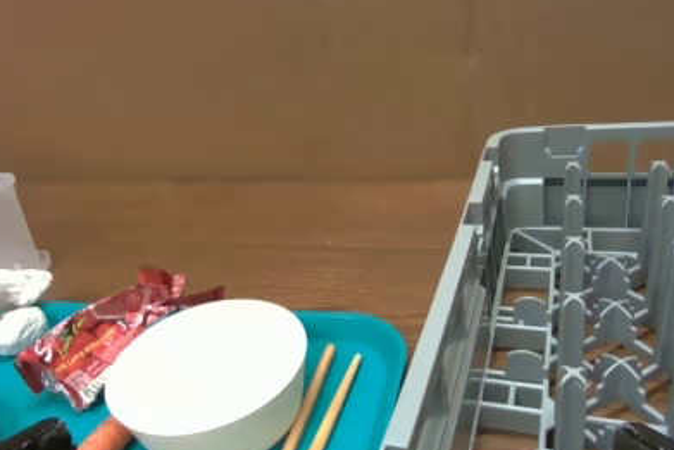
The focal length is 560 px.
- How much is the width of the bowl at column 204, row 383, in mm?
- About 112 millimeters across.
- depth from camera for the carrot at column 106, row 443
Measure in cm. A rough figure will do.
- Its depth is about 32 centimeters.
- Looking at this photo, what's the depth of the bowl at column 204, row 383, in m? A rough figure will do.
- It's roughly 0.33 meters from the lens.
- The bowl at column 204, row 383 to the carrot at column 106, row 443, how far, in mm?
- Close to 66 millimeters.
